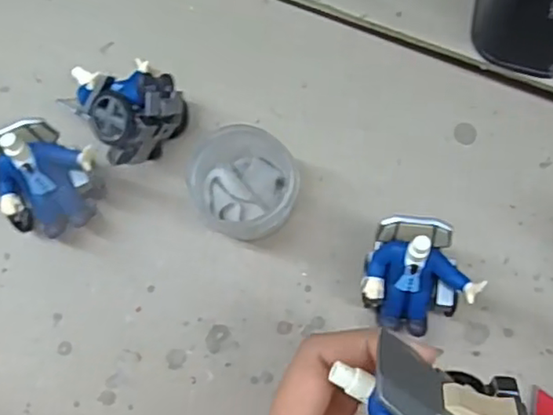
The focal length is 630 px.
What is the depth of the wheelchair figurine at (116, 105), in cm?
33.7
